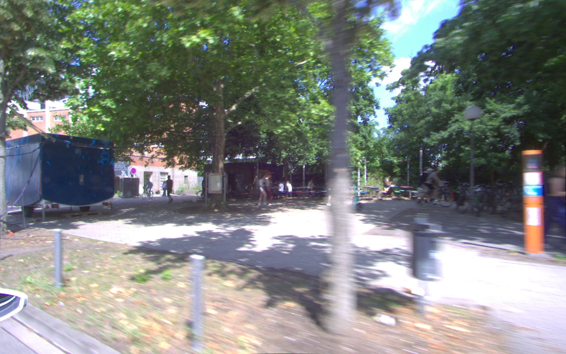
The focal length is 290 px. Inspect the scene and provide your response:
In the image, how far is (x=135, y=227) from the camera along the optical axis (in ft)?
27.8

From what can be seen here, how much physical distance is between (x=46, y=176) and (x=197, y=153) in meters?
12.3

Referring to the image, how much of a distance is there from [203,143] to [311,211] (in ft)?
42.7

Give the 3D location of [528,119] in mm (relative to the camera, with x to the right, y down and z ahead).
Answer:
(14087, -3458, 16659)

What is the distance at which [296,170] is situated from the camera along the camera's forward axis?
2953cm

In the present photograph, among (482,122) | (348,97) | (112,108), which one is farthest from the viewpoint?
(482,122)

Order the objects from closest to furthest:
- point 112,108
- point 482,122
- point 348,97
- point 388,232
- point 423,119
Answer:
point 348,97 → point 388,232 → point 112,108 → point 482,122 → point 423,119

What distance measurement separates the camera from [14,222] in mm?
9749

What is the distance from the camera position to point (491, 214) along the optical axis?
11.0 metres

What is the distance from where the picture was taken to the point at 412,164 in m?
27.0

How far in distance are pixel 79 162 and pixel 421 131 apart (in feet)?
73.0

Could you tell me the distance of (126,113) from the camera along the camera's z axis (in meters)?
8.94

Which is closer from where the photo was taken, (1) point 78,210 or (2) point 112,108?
(2) point 112,108

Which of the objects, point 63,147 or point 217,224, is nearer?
point 217,224

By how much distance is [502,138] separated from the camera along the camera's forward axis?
66.2ft

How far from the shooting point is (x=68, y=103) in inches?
309

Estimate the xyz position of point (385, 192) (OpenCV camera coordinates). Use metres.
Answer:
(7.48, 0.73, 21.27)

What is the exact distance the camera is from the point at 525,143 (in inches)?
728

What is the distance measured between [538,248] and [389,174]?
841 inches

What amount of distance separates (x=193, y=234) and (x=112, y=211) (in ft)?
22.7

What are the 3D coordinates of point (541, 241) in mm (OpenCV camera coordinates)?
(4400, 964, 4931)

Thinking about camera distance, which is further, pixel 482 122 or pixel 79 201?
pixel 482 122

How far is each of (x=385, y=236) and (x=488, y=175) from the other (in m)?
21.5
